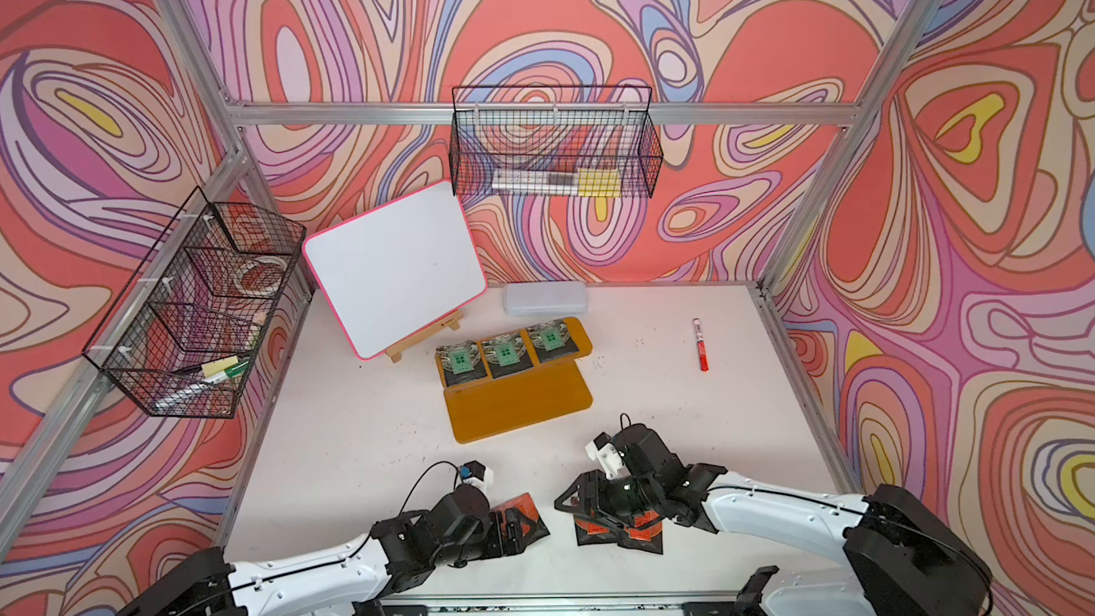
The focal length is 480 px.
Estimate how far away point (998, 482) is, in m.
0.67
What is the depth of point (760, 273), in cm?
124.6
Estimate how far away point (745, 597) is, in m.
0.67
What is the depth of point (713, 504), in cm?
59.5
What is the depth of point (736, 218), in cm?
112.3
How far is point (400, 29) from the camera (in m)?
0.82
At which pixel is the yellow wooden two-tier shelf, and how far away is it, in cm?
(491, 398), 101.6 cm
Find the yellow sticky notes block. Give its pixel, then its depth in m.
(596, 178), 0.922 m
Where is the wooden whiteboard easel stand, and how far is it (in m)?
(394, 352), 1.037 m
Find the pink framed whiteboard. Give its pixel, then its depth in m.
(425, 264), 1.045 m
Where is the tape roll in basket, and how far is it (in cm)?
(253, 277), 88.9 cm
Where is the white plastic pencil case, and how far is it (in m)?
(521, 298), 1.201 m
